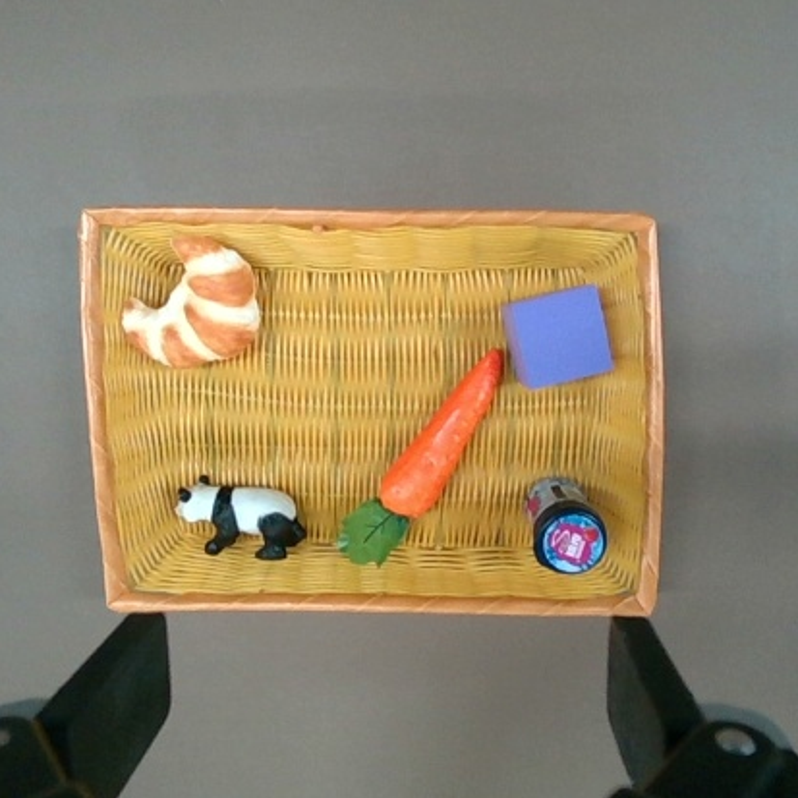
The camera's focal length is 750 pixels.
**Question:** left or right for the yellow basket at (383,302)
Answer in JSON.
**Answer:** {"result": "left"}

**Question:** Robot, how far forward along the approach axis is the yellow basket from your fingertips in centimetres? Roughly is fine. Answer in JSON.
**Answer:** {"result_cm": 42}

